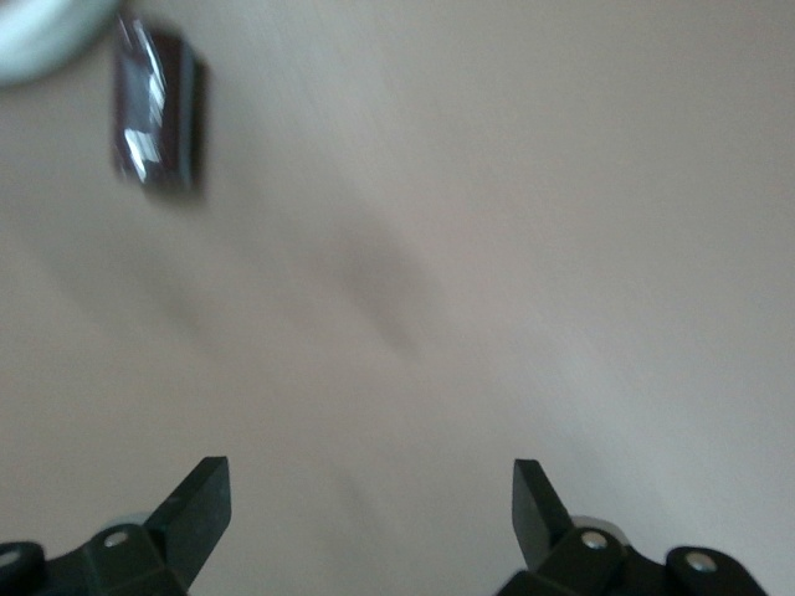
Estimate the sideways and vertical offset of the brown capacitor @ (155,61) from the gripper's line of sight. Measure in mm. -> left: 91 and up: 159
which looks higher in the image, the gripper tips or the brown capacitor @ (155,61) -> the brown capacitor @ (155,61)
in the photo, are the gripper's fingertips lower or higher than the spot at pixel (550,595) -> higher
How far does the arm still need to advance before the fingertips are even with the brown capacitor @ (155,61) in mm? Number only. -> 47
